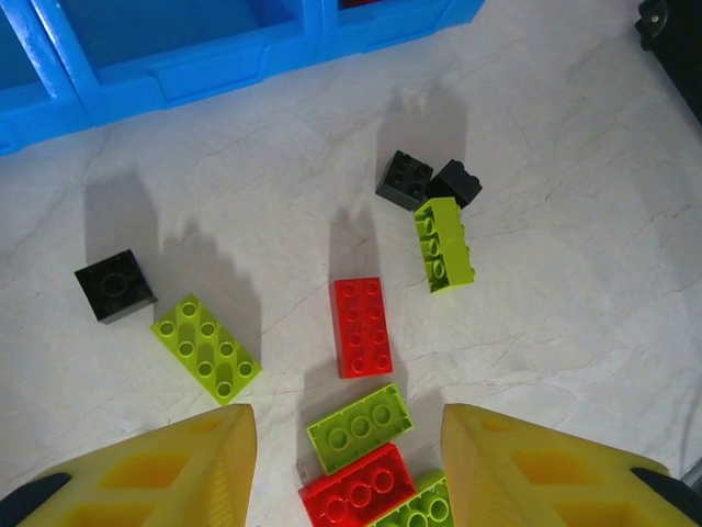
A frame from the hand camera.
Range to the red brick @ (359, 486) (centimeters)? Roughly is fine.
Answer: ~25 centimeters
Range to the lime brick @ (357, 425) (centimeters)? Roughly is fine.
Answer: ~27 centimeters
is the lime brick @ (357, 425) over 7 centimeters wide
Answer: nope
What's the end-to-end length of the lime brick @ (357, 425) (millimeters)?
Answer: ~64 millimeters
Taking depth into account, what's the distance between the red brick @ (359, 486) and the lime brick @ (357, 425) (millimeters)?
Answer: ~35 millimeters
